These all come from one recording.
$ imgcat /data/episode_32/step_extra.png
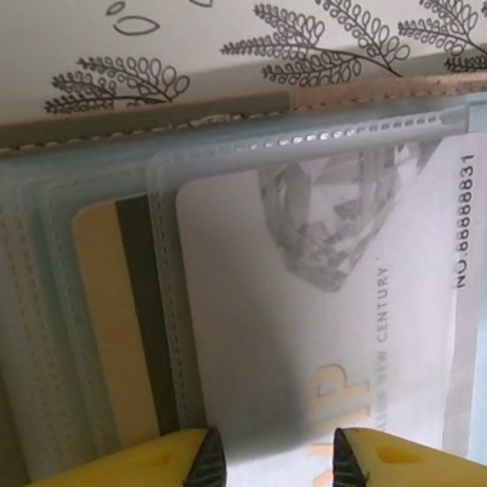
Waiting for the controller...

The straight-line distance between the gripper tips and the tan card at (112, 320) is 3.6 cm.
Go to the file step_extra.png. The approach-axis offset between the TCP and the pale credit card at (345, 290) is 1.3 cm.
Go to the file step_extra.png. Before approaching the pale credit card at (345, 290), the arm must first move 1.2 cm to the right and 2.4 cm up.
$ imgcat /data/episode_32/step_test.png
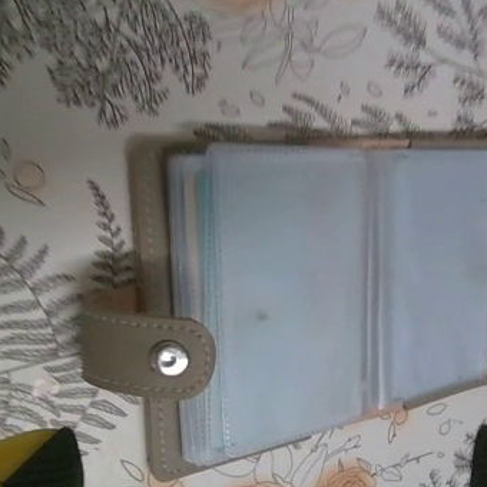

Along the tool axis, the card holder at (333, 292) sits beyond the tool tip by 9.4 cm.
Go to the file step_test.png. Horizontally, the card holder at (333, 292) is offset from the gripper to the right.
